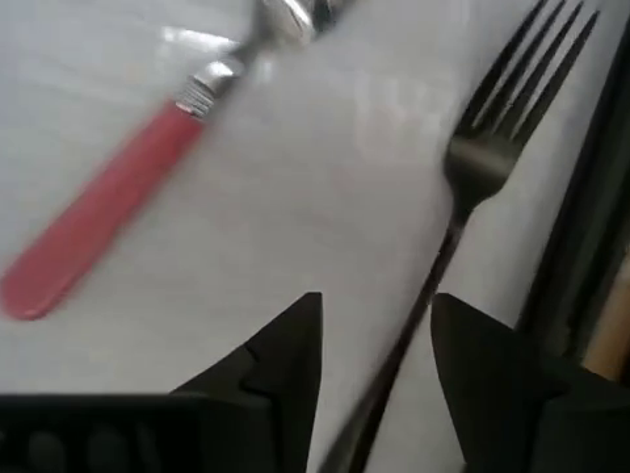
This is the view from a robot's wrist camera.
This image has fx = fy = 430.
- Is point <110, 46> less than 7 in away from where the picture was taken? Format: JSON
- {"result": true}
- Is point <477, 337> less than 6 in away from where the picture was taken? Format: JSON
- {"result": true}
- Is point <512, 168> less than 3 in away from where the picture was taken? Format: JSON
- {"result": false}
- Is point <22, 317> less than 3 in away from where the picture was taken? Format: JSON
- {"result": false}
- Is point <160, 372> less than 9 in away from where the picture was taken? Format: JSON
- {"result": true}
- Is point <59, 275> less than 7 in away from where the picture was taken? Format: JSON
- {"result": true}
